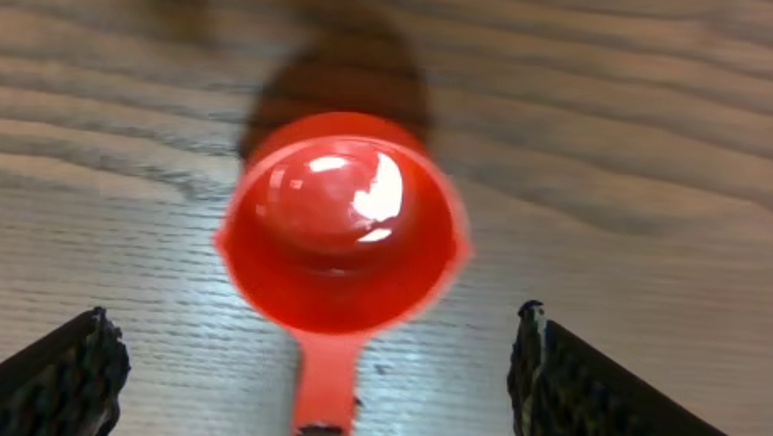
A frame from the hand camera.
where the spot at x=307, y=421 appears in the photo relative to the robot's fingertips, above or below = below
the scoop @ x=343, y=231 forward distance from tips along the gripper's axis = 7.6cm
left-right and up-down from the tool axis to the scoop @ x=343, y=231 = 0.7cm to the right, 2.7cm down
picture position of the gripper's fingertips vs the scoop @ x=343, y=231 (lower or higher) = lower
